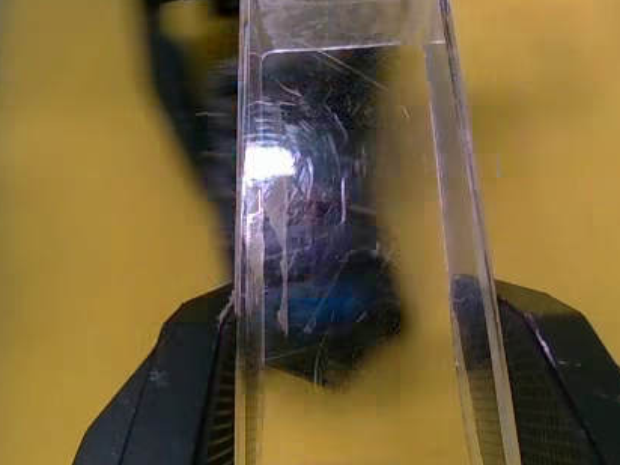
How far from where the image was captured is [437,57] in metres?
0.115

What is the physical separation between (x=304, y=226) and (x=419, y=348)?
2.7cm

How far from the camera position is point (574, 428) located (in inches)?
2.46

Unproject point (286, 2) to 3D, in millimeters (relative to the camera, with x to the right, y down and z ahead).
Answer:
(-5, -44, 113)

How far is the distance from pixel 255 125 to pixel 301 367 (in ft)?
0.146

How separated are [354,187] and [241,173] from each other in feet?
0.065

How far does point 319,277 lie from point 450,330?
0.022 metres

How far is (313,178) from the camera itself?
0.333 ft

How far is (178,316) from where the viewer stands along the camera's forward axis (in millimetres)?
82

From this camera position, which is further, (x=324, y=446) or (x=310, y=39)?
(x=310, y=39)

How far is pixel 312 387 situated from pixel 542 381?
1.30 inches

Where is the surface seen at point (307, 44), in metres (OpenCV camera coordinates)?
(-0.001, -0.037, 0.115)

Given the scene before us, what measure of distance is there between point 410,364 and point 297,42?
66 mm

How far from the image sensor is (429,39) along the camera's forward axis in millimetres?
117

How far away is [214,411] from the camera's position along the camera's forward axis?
0.065 m

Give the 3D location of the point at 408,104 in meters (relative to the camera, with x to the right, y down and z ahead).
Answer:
(0.018, -0.024, 0.111)

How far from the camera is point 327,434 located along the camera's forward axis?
0.277 feet

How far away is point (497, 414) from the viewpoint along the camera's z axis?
0.079 m

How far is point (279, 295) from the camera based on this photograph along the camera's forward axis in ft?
0.302

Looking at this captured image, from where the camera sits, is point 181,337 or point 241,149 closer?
point 181,337
